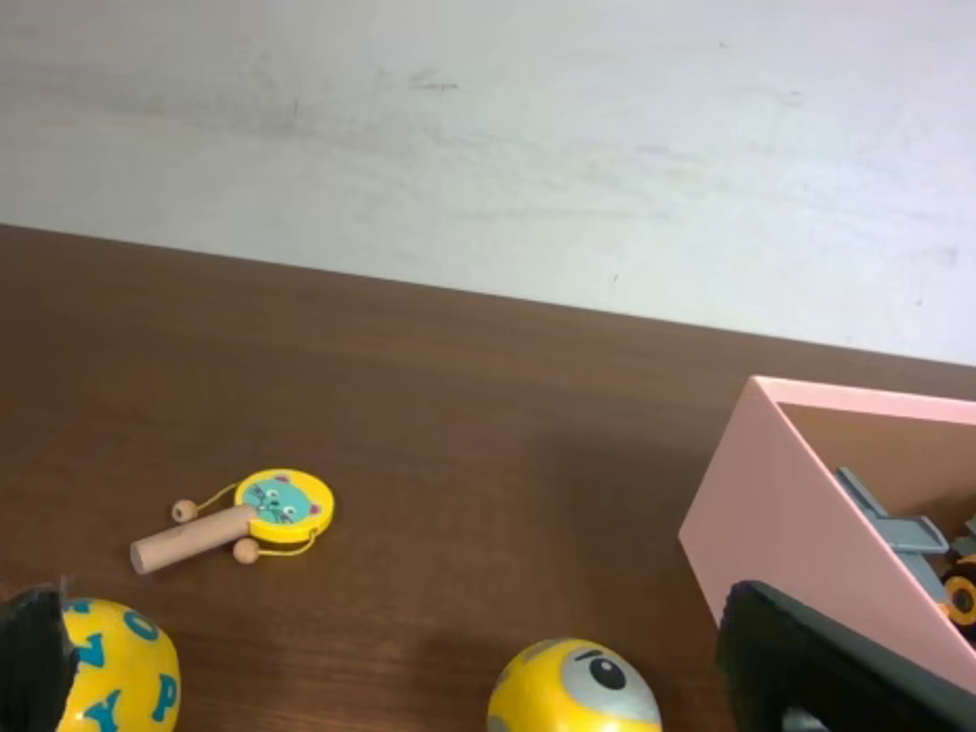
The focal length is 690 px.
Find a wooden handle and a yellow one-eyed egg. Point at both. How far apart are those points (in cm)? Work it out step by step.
Wooden handle: at (186, 539), depth ≈ 30.7 cm
Yellow one-eyed egg: at (571, 703), depth ≈ 21.6 cm
Gap across the image ≈ 15.4 cm
Depth gap = 30.7 − 21.6 = 9.1 cm
Straight-line distance = √(gap across the image² + depth gap²) = √(15.4² + 9.1²) = 17.9 cm
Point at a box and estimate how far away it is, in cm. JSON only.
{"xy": [939, 453], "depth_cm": 33.4}
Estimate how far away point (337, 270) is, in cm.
62.5
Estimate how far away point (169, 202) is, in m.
0.606
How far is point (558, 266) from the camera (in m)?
0.606
